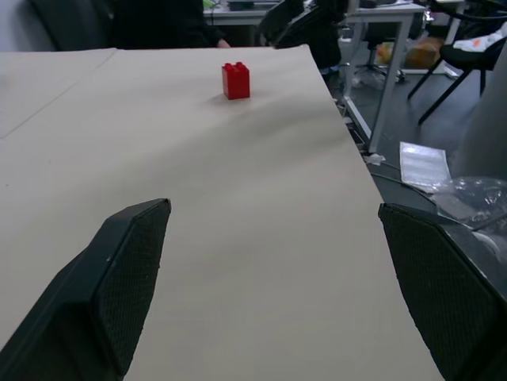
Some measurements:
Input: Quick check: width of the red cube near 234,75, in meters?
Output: Something like 0.038 m.
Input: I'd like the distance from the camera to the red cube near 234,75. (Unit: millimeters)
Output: I'd estimate 422 mm.
